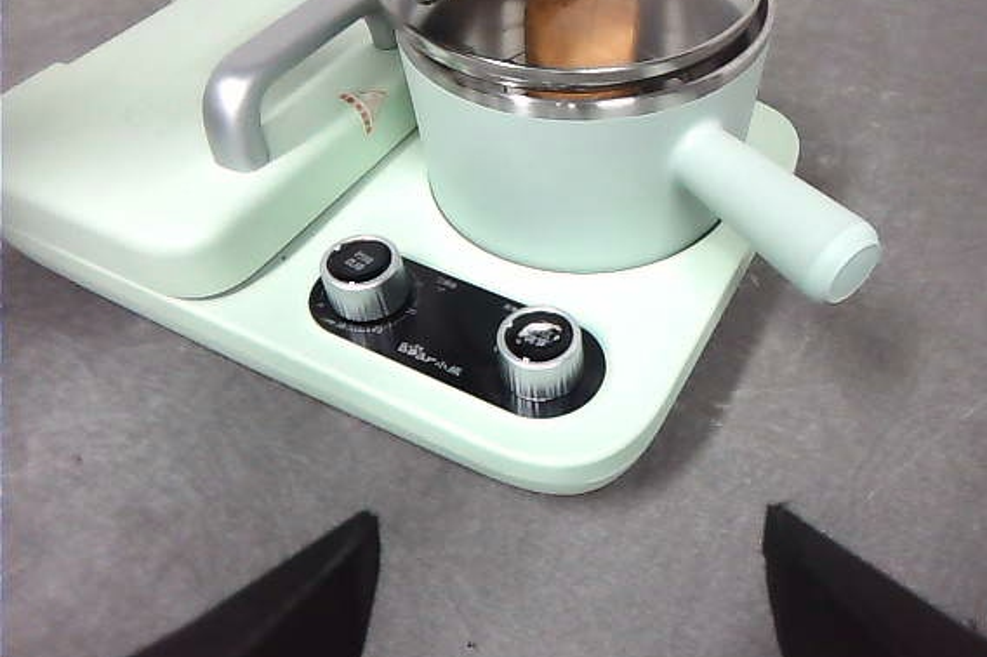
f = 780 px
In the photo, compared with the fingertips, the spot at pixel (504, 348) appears higher.
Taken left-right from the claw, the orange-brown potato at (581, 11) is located 0.4 cm right.
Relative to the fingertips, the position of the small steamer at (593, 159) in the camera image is higher.
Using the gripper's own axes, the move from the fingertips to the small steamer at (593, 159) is 0.9 cm right, 3.1 cm up and 20.2 cm forward.
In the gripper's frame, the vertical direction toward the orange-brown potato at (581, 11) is up.
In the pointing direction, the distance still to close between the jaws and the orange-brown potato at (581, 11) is 24.2 cm.
